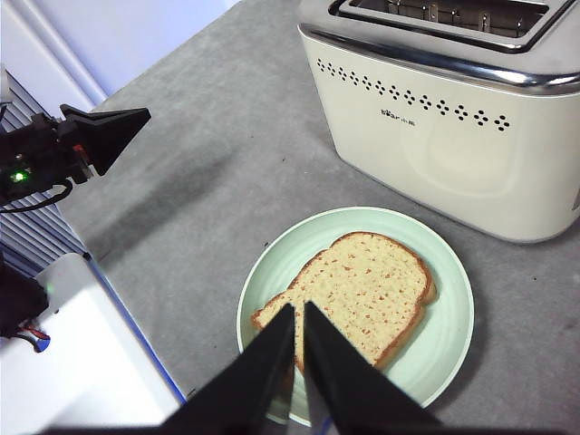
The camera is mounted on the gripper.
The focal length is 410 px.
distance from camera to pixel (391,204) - 42.3 centimeters
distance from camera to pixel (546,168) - 26.8 centimeters
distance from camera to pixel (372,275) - 36.2 centimeters
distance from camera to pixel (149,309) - 43.2 centimeters
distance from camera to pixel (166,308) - 42.6 centimeters
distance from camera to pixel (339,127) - 40.5 centimeters
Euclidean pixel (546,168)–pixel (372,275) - 15.9 centimeters
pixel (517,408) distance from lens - 28.8 centimeters
